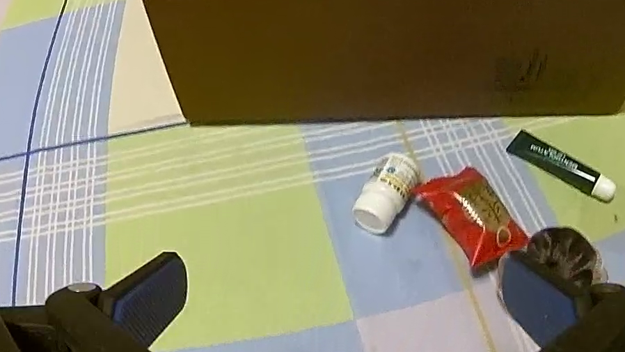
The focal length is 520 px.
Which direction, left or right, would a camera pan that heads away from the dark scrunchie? left
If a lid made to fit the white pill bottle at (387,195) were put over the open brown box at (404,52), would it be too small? yes
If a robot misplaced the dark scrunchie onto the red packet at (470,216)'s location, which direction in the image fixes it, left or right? right
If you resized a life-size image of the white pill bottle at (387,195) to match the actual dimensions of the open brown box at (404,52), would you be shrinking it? no
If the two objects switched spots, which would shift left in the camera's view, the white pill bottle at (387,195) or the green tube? the green tube
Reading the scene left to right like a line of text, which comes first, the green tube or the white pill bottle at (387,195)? the white pill bottle
